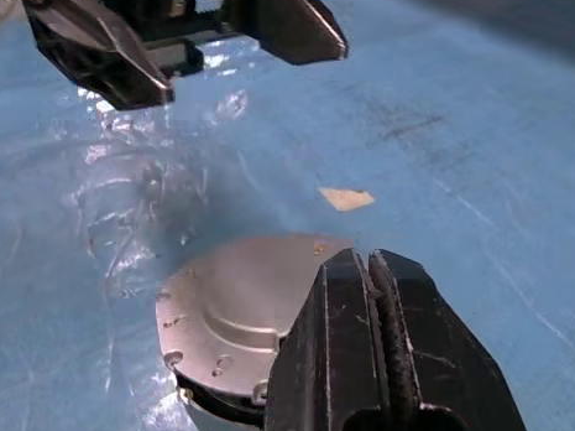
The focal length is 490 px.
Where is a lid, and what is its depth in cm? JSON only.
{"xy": [246, 307], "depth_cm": 18.8}
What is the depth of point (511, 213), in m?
0.29
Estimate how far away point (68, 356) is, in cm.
22.9
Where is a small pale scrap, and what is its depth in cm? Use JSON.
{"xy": [345, 198], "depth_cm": 30.9}
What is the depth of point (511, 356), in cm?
21.6
